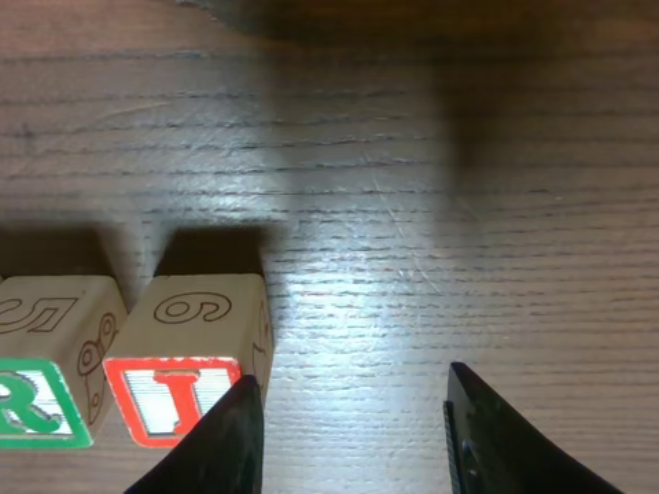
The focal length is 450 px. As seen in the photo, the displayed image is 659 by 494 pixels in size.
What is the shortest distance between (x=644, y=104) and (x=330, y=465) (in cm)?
14.4

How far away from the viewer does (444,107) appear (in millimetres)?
94

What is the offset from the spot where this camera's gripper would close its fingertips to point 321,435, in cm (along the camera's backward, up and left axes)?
(-5.5, -2.9, 0.5)

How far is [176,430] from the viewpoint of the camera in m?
0.103

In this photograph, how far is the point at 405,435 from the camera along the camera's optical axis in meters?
0.149

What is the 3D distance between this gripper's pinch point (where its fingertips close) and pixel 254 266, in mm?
42

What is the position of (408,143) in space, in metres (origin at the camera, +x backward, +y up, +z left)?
(-0.098, 0.023, -0.018)

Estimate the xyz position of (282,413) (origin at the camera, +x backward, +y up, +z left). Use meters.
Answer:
(-0.145, -0.054, 0.015)

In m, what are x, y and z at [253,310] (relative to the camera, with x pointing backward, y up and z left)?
(-0.105, -0.015, 0.018)

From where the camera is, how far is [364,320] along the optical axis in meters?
0.124

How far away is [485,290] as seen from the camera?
0.386ft

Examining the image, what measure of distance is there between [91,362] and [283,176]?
0.207 feet

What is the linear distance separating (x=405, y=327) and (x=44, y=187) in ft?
0.321

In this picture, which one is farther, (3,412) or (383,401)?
(383,401)

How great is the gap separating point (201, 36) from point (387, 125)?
0.042m

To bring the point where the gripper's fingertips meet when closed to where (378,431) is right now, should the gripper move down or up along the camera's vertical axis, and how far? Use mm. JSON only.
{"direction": "down", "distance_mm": 27}

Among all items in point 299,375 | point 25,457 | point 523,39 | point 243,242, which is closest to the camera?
point 523,39

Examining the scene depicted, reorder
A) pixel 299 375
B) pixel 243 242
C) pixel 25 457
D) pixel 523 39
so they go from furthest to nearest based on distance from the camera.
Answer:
pixel 25 457 → pixel 299 375 → pixel 243 242 → pixel 523 39

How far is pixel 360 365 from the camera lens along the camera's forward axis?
0.436 ft

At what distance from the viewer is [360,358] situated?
0.431ft

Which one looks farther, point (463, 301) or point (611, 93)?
point (463, 301)

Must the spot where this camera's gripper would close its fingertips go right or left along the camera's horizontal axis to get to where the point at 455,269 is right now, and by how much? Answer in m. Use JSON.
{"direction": "right", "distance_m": 0.030}

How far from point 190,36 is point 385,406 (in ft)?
0.382

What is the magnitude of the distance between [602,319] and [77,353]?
13.4cm

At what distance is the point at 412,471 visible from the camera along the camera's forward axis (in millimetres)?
159

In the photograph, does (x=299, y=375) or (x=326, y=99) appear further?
(x=299, y=375)

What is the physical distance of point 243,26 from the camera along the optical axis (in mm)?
87
